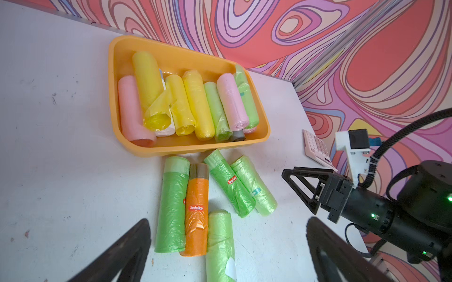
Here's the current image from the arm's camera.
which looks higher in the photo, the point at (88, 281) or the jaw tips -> The jaw tips are higher in the photo.
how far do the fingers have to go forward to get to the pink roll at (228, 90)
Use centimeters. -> 32.2 cm along the approach axis.
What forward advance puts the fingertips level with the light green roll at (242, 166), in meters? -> 0.235 m ahead.
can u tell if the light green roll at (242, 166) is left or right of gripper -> Looks like right.
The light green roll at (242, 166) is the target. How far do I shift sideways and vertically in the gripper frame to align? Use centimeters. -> Shift 3.7 cm to the right and 13.1 cm down.
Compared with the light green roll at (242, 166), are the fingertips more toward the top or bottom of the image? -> The fingertips are closer to the bottom edge than the light green roll at (242, 166).
